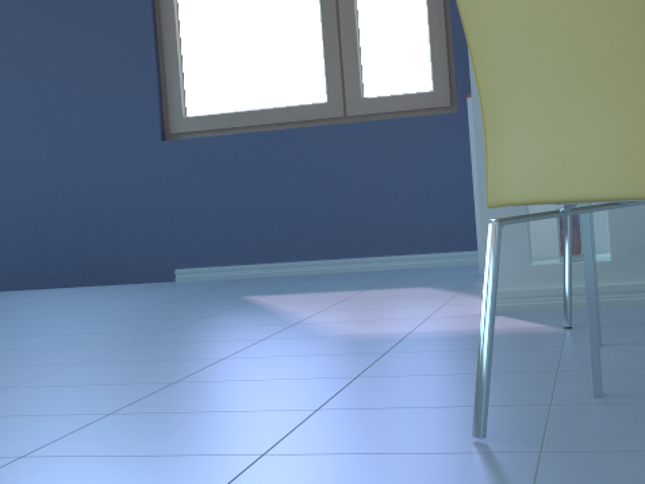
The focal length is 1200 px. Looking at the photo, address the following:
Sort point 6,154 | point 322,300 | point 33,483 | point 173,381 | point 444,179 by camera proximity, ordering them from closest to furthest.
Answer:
point 33,483
point 173,381
point 322,300
point 444,179
point 6,154

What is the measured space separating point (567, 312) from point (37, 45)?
155 inches

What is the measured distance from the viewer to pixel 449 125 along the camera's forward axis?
5.68 m

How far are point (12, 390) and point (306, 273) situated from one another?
3.36m

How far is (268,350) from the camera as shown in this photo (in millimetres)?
2944

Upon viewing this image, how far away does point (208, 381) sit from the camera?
2488mm

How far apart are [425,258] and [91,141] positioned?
1.80 meters

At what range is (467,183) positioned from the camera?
5.67m

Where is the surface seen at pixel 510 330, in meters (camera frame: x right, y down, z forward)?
(0.46, 0.22, 3.03)

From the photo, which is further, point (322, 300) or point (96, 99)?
point (96, 99)

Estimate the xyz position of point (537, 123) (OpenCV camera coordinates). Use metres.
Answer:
(0.28, -0.16, 1.62)

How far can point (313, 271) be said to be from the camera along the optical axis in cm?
584

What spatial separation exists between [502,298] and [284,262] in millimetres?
2511

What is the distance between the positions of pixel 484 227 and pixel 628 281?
0.41m

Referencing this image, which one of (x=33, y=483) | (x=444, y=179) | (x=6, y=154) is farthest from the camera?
(x=6, y=154)

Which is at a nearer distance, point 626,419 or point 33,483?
point 33,483

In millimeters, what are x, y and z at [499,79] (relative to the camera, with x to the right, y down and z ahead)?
(241, -223, 1675)

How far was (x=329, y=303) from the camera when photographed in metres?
4.15

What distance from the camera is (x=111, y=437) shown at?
6.36ft

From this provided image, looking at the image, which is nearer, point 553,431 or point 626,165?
point 626,165

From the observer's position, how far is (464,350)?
2713 mm

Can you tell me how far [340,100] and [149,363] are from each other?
10.4 ft

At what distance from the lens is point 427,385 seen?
226 cm
